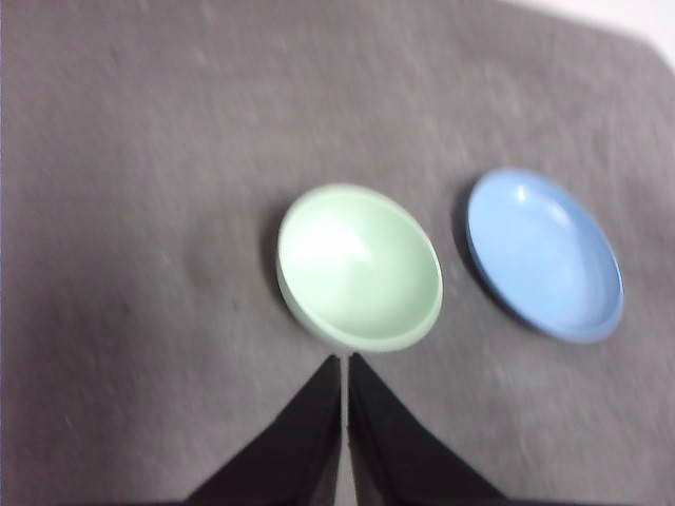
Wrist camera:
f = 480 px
closer one (the point at (16, 436), the point at (503, 411)):
The point at (16, 436).
closer one (the point at (370, 155), the point at (259, 353)):
The point at (259, 353).
closer one (the point at (407, 16), the point at (517, 308)):
The point at (517, 308).
measured depth of the point at (375, 297):
0.403 m.
distance from the point at (370, 155) to the point at (503, 411):
0.277 m.
point-to-point distance the point at (375, 297)–the point at (407, 16):
0.447 m.
